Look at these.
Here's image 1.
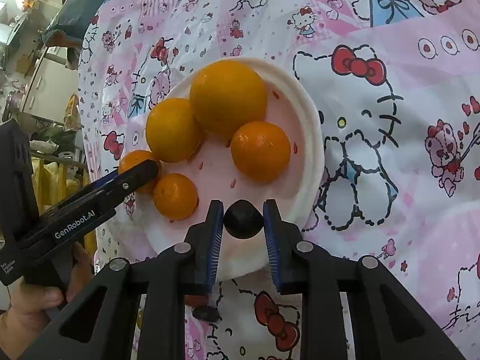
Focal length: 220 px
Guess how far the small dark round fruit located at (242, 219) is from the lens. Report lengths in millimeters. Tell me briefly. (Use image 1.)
112 mm from the camera.
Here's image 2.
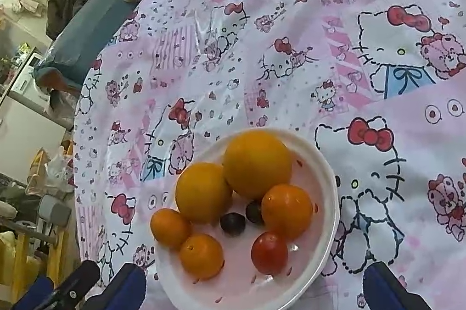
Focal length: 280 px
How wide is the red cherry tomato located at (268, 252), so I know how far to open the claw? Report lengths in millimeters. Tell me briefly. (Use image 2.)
Around 31 mm, I'd say.
